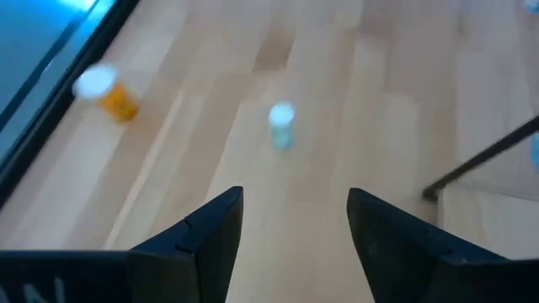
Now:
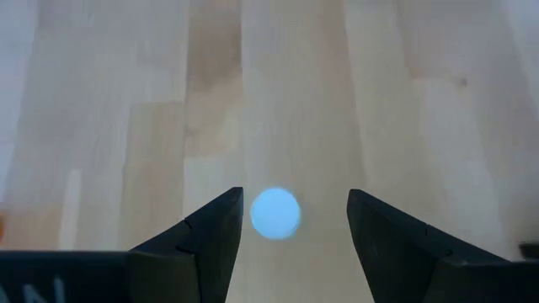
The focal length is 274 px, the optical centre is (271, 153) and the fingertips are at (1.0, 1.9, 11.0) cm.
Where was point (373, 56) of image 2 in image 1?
[365, 76]
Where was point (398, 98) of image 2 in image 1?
[373, 101]
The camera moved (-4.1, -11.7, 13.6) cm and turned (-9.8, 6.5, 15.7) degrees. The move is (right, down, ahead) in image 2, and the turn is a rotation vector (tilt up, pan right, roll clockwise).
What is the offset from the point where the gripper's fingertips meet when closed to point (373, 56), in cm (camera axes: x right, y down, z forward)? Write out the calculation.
In image 1: (365, 76)
Lens distortion: small
Without the rotation = (365, 76) rotated by (9.8, -6.5, -15.7) degrees = (306, 6)
Parallax in x = 306 - 373 = -67 px
Pixels from centre = 306 - 271 = 35 px
Depth = (focal length * move right - pixels from centre * move ahead) / parallax = (274 * (-4.1) - 35 * 13.6) / (-67) = (-1123.4 - 476) / (-67) = -1599.4 / (-67) = 23.9 cm
Right of the camera: about 9.0 cm
Down from the camera: about -8.6 cm
Offset = (right, down, depth) - fingertips = (9.0, -8.6, 23.9) - (1.0, 1.9, 11.0) = (8.0, -10.5, 12.9) cm
Would the fingertips close on that exact spot? no
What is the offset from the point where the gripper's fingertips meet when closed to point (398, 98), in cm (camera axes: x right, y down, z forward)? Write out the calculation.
In image 1: (373, 101)
Lens distortion: small
Without the rotation = (373, 101) rotated by (9.8, -6.5, -15.7) degrees = (319, 31)
Parallax in x = 319 - 398 = -79 px
Pixels from centre = 319 - 271 = 48 px
Depth = (focal length * move right - pixels from centre * move ahead) / parallax = (274 * (-4.1) - 48 * 13.6) / (-79) = (-1123.4 - 652.8) / (-79) = -1776.2 / (-79) = 22.5 cm
Right of the camera: about 10.5 cm
Down from the camera: about -4.6 cm
Offset = (right, down, depth) - fingertips = (10.5, -4.6, 22.5) - (1.0, 1.9, 11.0) = (9.5, -6.5, 11.5) cm
Would the fingertips close on that exact spot? no
